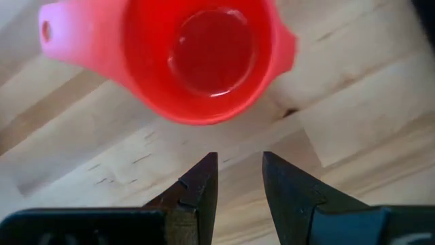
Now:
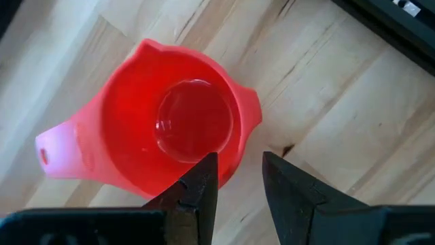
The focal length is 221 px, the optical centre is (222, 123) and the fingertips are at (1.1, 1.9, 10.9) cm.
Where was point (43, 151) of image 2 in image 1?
[46, 25]
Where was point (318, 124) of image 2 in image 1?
[329, 97]
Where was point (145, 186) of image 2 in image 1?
[150, 96]
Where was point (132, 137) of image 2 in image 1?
[149, 46]
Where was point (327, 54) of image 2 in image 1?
[369, 32]
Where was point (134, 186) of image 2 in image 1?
[140, 92]
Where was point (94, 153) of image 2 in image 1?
[107, 47]
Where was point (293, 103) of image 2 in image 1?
[314, 69]
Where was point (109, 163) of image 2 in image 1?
[120, 62]
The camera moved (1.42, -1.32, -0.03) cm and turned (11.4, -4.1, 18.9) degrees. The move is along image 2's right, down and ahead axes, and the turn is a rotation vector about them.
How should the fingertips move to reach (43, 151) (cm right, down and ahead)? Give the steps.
Match in image 1: (46, 25)
Lens distortion: small
With the camera's turn undone = (46, 25) rotated by (-11.4, 4.1, -18.9) degrees = (63, 130)
Disparity in y = 130 - 151 = -21 px
Pixels from centre = 130 - 123 = 7 px
Depth = (focal length · move down - pixels from centre · move ahead) / disparity = (221 · (-1.32) - 7 · (-0.03)) / (-21) = (-291.72 - (-0.21)) / (-21) = -291.51 / (-21) = 13.9 cm
Right of the camera = (x - centre x) · depth / focal length = (43 - 222) · 13.9 / 221 = -11.3 cm
Down from the camera = (y - centre y) · depth / focal length = (151 - 123) · 13.9 / 221 = 1.8 cm
From the fingertips = (right, down, depth) - fingertips = (-11.3, 1.8, 13.9) - (1.1, 1.9, 10.9) = (-12.4, -0.1, 3.0) cm
Would the fingertips close on that exact spot? no
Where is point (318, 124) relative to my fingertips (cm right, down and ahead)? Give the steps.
Match in image 1: (329, 97)
Lens distortion: small
With the camera's turn undone = (329, 97) rotated by (-11.4, 4.1, -18.9) degrees = (339, 104)
Disparity in x = 339 - 318 = 21 px
Pixels from centre = 339 - 222 = 117 px
Depth = (focal length · move right - pixels from centre · move ahead) / disparity = (221 · 1.42 - 117 · (-0.03)) / 21 = (313.82 - (-3.51)) / 21 = 317.33 / 21 = 15.1 cm
Right of the camera = (x - centre x) · depth / focal length = (318 - 222) · 15.1 / 221 = 6.6 cm
Down from the camera = (y - centre y) · depth / focal length = (124 - 123) · 15.1 / 221 = 0.1 cm
From the fingertips = (right, down, depth) - fingertips = (6.6, 0.1, 15.1) - (1.1, 1.9, 10.9) = (5.5, -1.8, 4.2) cm
Would the fingertips close on that exact spot? no
